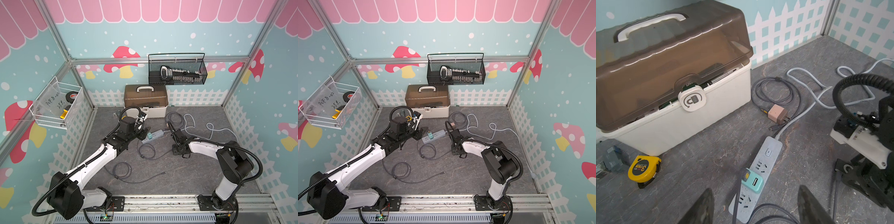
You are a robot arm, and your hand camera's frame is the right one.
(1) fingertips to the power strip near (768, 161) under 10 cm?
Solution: no
